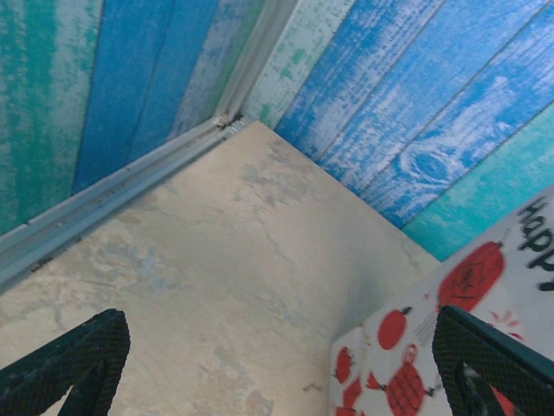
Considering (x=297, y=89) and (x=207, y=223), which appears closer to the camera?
(x=207, y=223)

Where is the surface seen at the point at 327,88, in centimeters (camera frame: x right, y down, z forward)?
(7.7, -18.8, 53.1)

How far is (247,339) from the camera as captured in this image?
32.5cm

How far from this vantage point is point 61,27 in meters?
0.222

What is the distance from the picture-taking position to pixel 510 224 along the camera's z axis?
0.210 m

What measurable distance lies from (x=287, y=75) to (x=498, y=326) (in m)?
0.467

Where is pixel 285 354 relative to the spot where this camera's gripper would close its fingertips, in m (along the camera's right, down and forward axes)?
(0.006, 0.111, 0.239)

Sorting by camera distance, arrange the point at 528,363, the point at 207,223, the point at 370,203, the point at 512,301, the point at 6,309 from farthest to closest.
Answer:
1. the point at 370,203
2. the point at 207,223
3. the point at 6,309
4. the point at 512,301
5. the point at 528,363

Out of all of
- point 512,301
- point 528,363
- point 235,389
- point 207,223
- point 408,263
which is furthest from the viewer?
point 408,263

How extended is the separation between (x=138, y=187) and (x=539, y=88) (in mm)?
517

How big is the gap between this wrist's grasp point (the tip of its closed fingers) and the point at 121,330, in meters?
0.044

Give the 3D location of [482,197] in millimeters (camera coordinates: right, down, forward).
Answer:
(318, -17, 522)

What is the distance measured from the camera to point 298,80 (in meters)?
0.541

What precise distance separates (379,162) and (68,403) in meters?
0.539

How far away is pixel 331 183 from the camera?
1.860 ft

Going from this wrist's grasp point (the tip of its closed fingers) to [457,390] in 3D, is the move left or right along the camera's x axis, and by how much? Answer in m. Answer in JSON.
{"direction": "right", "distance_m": 0.044}

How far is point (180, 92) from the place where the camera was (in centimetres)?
43.0

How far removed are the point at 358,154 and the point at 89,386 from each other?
0.532 m

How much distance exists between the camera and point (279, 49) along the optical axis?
0.527 metres

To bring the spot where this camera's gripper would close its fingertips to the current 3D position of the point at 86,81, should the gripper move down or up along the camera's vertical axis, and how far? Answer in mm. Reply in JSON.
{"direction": "up", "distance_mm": 137}

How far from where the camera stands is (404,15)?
444 millimetres

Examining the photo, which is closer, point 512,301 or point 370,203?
point 512,301

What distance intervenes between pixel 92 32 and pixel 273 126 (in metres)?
0.375

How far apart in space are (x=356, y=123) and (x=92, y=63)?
0.388 metres

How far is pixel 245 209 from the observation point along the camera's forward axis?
434mm

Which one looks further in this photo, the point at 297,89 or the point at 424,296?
the point at 297,89

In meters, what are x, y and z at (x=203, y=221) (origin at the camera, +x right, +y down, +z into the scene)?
(-0.086, 0.015, 0.389)
